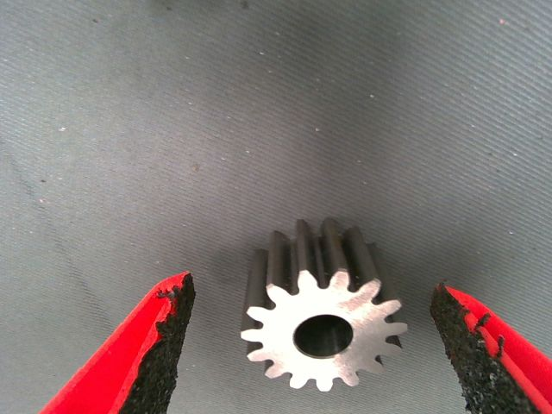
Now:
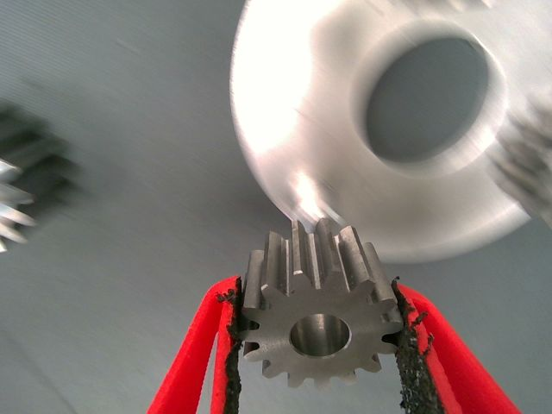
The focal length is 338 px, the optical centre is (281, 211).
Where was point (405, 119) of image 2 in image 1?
out of view
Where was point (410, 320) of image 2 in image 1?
on the gripper
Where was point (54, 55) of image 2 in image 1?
out of view
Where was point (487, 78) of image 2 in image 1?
out of view
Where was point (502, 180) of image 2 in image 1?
out of view
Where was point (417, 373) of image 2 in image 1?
on the gripper
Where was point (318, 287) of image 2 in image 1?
moved
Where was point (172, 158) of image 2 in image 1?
out of view
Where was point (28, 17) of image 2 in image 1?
out of view
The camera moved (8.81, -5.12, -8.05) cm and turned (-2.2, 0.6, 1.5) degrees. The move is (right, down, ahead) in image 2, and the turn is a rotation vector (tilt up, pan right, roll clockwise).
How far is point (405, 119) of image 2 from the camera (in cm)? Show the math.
Same point in image 1: out of view, so can't triangulate
Estimated depth ≈ 13.3 cm
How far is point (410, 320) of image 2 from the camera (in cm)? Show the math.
Same point in image 1: it moves with the camera, so can't triangulate
Estimated depth ≈ 7.8 cm
